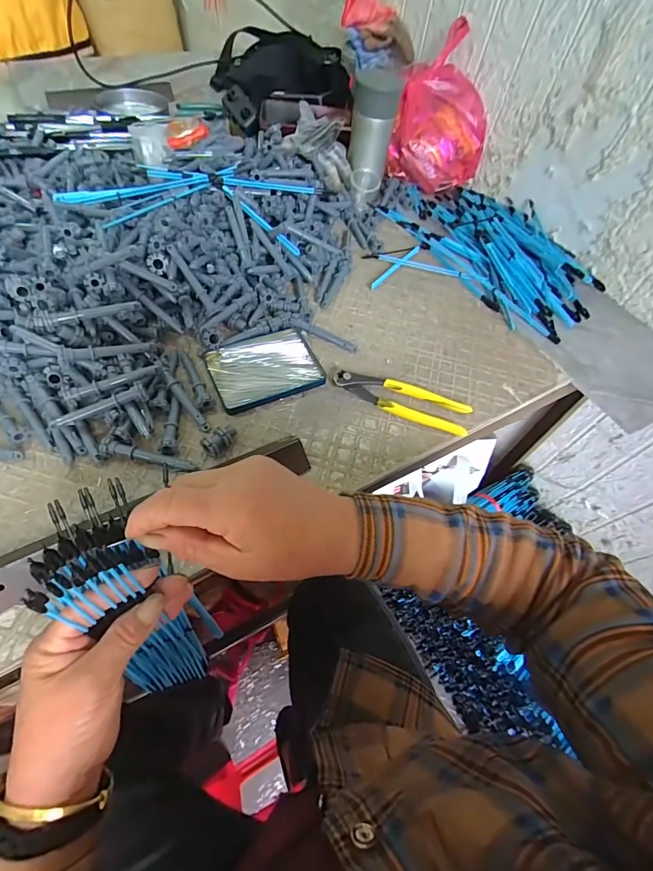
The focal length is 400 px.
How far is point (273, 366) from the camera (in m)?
0.48
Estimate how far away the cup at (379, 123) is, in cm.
64.9
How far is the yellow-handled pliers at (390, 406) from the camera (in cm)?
47.9
